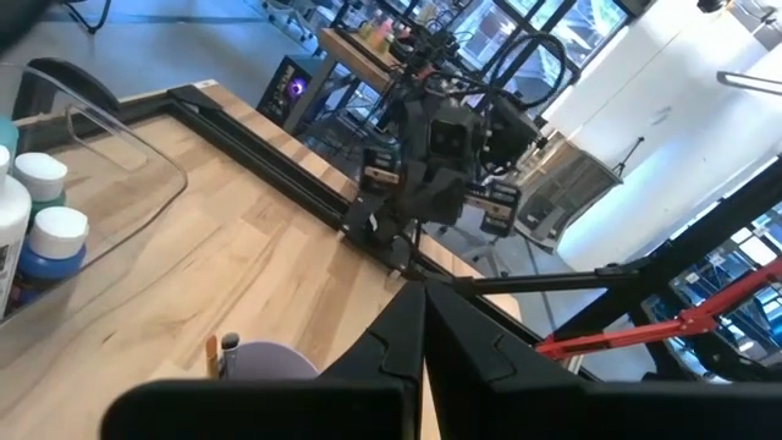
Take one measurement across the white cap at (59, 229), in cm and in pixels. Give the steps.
True size ≈ 3.2 cm
Endpoints: (50, 257), (67, 208)
Size in the image = √((67 - 50)² + (257 - 208)²) = 52 px
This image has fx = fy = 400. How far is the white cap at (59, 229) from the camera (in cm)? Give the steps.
Depth = focal length × true size / size in the image = 400 × 3.2 / 52 = 24.6 cm
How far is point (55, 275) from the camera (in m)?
0.250
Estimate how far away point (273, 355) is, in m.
0.247
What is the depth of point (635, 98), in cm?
407.2
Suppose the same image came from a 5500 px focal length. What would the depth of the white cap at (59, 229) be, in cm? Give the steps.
Depth = focal length × true size / size in the image = 5500 × 3.2 / 52 = 338.5 cm
